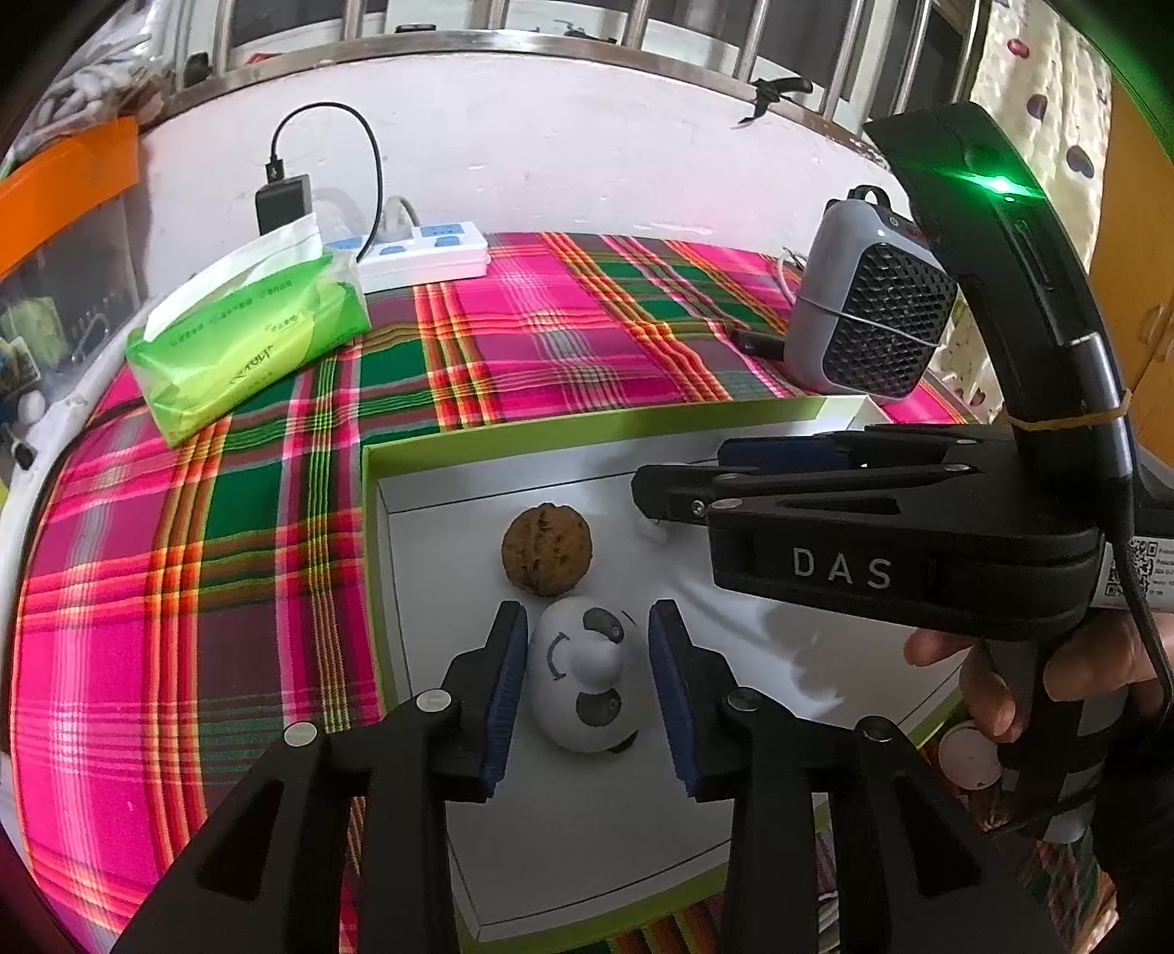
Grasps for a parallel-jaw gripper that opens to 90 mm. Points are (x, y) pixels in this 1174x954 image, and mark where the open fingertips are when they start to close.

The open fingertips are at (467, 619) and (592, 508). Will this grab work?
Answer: Yes

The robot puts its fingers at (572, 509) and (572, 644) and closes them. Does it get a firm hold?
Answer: Yes

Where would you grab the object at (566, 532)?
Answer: [[471, 556], [619, 578]]

